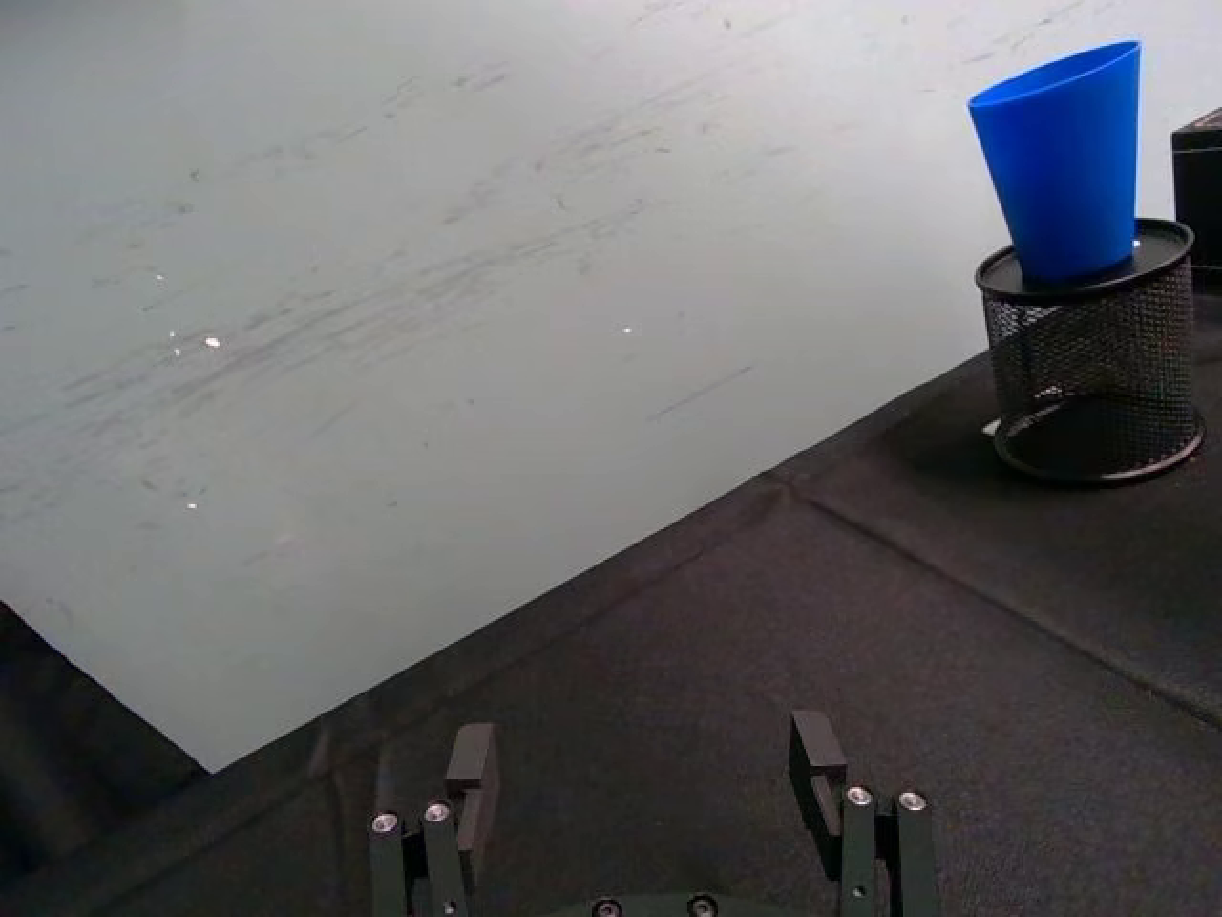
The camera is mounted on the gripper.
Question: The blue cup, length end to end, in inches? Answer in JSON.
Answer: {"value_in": 3.8}

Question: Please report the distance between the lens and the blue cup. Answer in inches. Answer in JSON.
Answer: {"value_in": 11.8}

